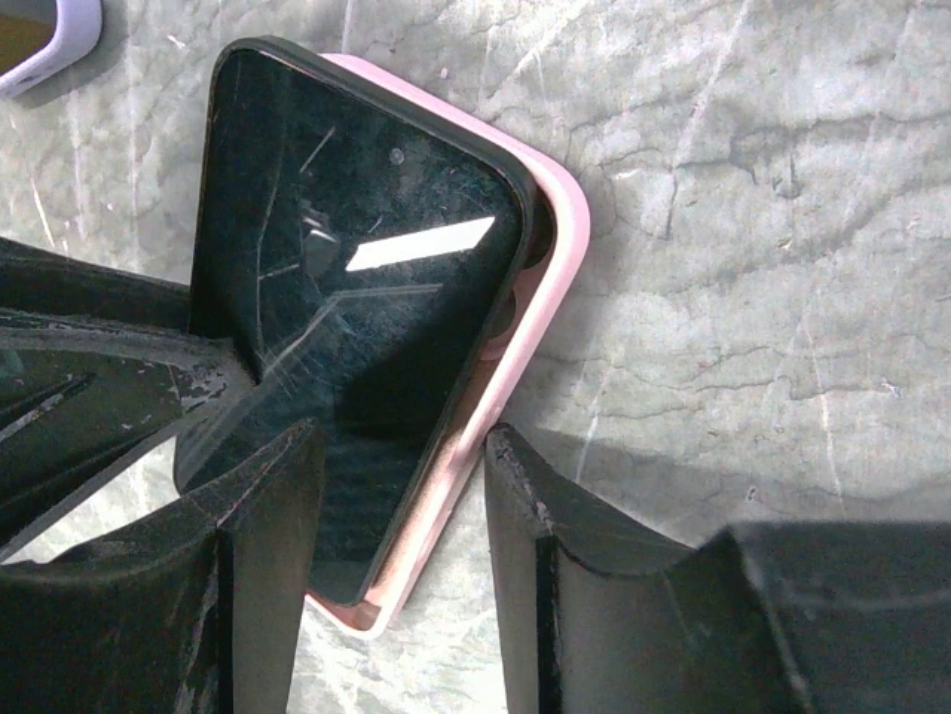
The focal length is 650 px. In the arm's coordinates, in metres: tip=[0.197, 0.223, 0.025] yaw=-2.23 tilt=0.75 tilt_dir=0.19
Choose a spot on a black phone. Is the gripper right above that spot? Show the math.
Black phone: pixel (367, 207)
Where the gripper would land: (404, 435)
Gap right in the image: about -0.001 m
Gap up in the image: about 0.054 m
Image right, in the arm's axes = (cos(yaw), sin(yaw)) = (cos(-2.23), sin(-2.23)) = (-0.612, -0.790)
Image up, in the arm's axes = (-sin(yaw), cos(yaw)) = (0.790, -0.612)
Move = gap right * image right + gap up * image up = -0.001 * (-0.612, -0.790) + 0.054 * (0.790, -0.612) = (0.043, -0.032) m
Target = tip + move = (0.197, 0.223) + (0.043, -0.032) = (0.240, 0.191) m
Length of the move = sqrt(0.043^2 + (-0.032)^2) = 0.054 m
Lined up (within 0.02 m)? 0.054 >= 0.02, so no
